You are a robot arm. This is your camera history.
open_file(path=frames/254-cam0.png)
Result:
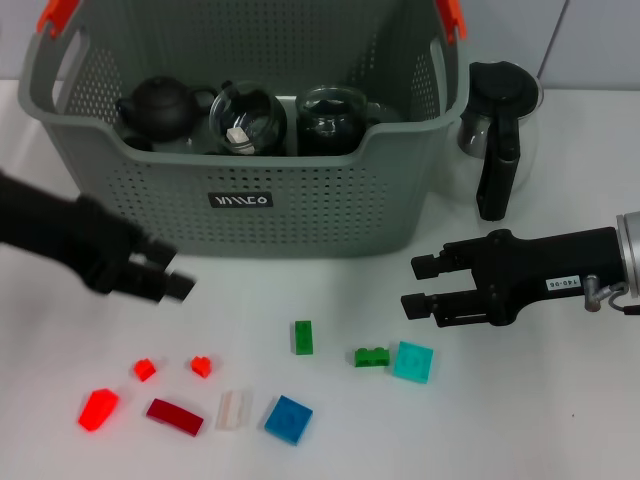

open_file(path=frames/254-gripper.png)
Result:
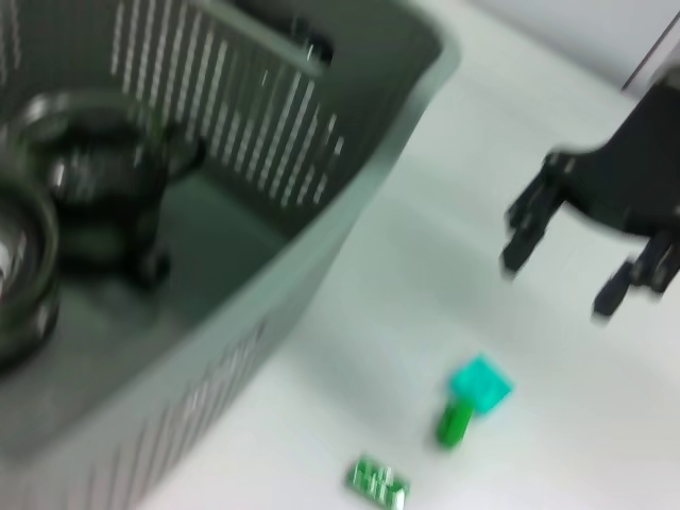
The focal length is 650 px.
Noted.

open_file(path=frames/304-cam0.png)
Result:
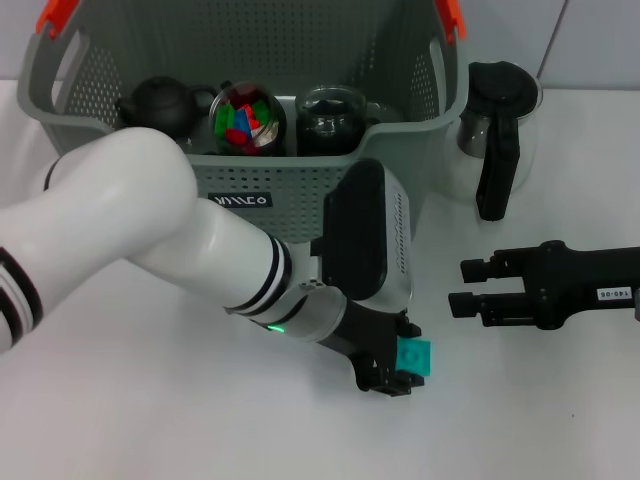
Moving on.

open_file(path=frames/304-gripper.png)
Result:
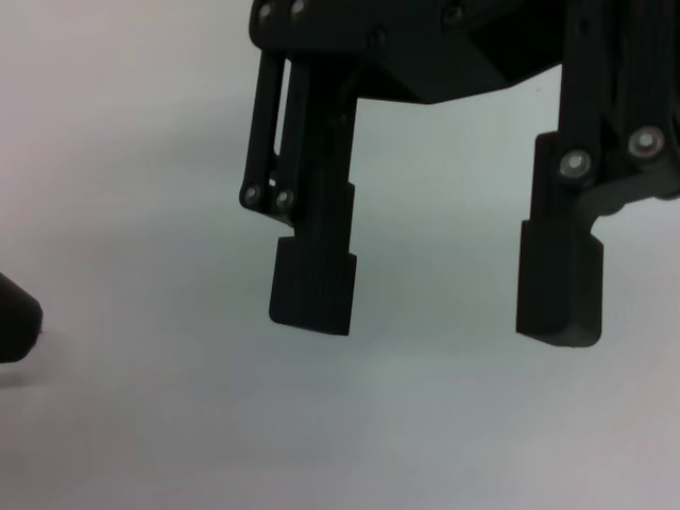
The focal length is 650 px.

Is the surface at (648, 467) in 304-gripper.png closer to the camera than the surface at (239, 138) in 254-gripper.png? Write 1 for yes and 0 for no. 1
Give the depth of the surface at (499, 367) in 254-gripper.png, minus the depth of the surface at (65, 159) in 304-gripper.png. 3.9 inches
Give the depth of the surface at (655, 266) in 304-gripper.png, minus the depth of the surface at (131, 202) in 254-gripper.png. -3.2 inches
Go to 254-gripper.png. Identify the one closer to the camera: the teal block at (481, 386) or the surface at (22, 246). The surface at (22, 246)
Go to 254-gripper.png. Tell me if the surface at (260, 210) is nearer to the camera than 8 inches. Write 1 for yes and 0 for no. 0
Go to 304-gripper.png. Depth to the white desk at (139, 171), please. 12.8 inches
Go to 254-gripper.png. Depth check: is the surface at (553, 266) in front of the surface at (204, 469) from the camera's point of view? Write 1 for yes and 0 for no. 0
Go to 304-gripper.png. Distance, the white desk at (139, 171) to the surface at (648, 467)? 10.0 inches
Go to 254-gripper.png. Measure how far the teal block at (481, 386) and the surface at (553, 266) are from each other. 6.5 inches
